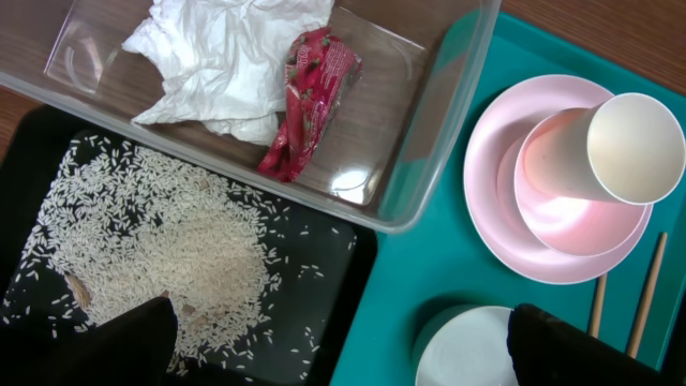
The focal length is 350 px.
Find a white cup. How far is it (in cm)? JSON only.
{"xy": [608, 157], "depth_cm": 26.3}
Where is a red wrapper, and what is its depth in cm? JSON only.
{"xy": [323, 63], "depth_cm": 26.1}
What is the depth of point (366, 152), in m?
0.309
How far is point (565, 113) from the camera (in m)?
0.276
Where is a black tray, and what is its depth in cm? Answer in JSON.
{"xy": [315, 303], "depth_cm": 30.0}
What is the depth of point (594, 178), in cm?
23.1
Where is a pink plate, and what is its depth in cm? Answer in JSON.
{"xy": [549, 94], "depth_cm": 32.3}
